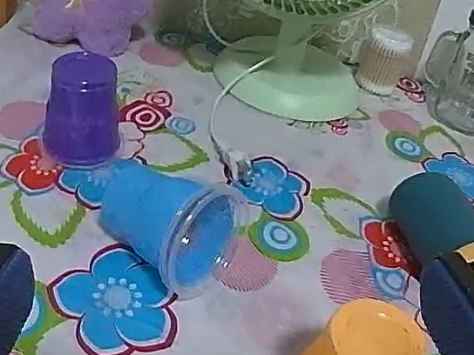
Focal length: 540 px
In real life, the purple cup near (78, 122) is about 9.4 centimeters long.
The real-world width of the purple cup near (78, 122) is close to 5.8 centimeters.
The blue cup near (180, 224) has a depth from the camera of 30.8 centimeters.
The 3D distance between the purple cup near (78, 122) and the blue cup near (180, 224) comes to 14.8 centimeters.
